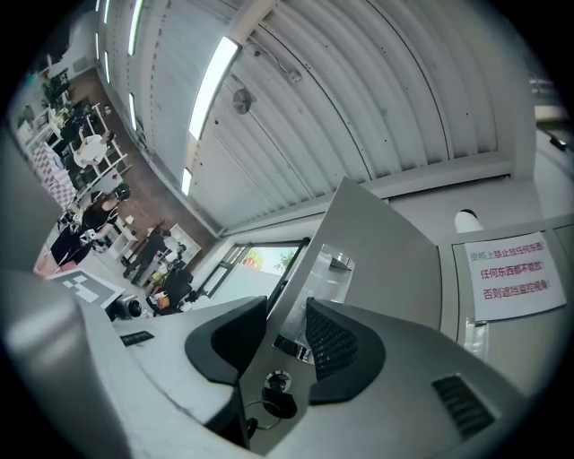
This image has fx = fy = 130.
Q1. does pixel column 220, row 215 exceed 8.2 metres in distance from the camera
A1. no

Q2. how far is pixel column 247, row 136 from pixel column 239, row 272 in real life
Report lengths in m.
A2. 2.24 metres

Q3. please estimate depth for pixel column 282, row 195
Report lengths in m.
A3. 1.92 metres

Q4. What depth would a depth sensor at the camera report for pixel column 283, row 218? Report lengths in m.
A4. 1.92 metres

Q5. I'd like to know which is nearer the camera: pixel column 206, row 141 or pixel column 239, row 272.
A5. pixel column 206, row 141

